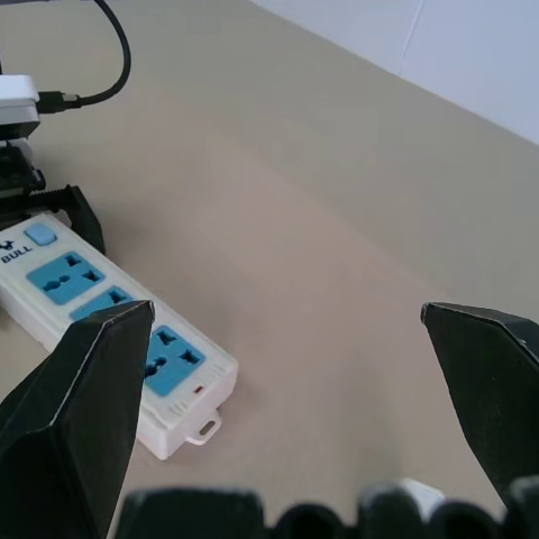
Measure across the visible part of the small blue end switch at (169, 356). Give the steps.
Actual size ≈ 3.1 cm
Endpoints: (147, 384), (183, 340)
Size in the image = √((183 - 147)² + (384 - 340)²) = 57 px
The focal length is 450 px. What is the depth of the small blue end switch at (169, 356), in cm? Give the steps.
Distance = focal length · actual size / size in the image = 450 · 3.1 / 57 = 24.5 cm
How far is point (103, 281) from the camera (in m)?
0.262
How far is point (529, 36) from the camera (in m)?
0.538
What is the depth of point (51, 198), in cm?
30.9
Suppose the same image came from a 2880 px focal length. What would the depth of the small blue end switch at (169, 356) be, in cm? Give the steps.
Distance = focal length · actual size / size in the image = 2880 · 3.1 / 57 = 156.6 cm
